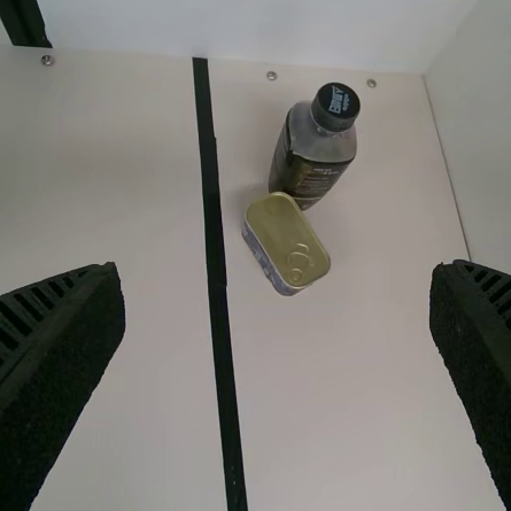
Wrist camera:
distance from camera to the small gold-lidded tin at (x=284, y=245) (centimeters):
45
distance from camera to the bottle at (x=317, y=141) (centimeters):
40
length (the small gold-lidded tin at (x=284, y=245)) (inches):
4
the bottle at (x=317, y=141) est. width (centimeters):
7
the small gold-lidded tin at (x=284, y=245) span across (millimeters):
62
